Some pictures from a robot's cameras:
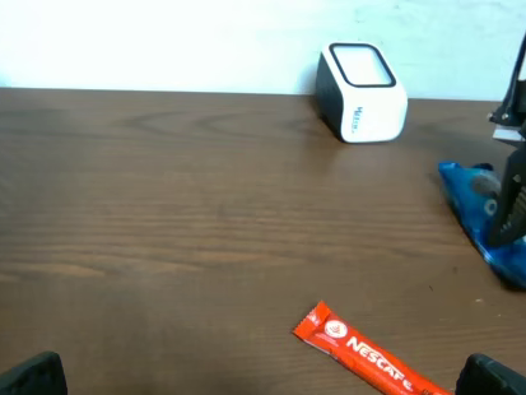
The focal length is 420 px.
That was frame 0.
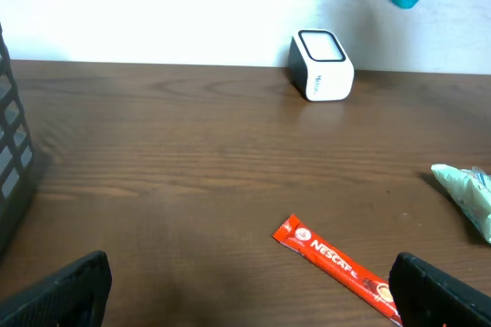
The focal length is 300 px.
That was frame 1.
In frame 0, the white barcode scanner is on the right.
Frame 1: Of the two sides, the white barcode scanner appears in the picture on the right.
